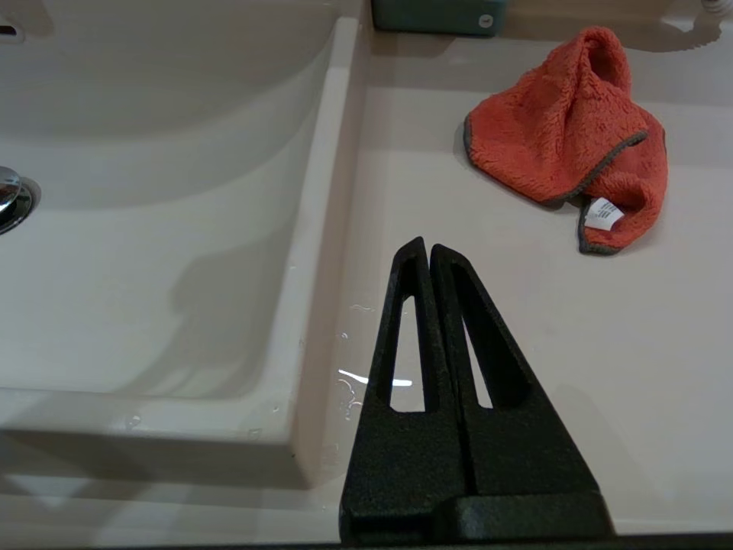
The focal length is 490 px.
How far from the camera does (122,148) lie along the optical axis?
0.415 meters

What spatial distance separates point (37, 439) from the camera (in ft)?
0.650

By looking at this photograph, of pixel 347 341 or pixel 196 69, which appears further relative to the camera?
pixel 196 69

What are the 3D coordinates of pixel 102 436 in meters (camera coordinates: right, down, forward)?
(-0.099, 0.061, 0.190)

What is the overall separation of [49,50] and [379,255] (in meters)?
0.325

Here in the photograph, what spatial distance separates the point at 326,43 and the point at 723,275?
293 mm

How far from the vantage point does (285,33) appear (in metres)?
0.351

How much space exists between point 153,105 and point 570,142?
0.319 metres

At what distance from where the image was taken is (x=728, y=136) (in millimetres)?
330

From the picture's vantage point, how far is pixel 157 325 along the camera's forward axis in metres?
0.313

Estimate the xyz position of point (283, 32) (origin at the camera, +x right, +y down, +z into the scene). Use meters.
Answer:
(-0.058, -0.171, 0.351)

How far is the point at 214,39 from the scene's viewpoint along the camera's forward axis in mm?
364

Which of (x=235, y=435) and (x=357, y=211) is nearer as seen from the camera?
(x=235, y=435)

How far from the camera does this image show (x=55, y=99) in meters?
0.422

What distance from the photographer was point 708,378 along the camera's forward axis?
0.781 feet

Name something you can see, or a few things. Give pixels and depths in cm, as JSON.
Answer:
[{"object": "towel", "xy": [563, 145], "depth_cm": 29.3}, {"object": "counter", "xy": [709, 344], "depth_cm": 24.8}]

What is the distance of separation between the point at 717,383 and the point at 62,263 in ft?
1.366

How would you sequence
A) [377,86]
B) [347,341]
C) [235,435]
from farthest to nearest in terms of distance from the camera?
[377,86]
[347,341]
[235,435]
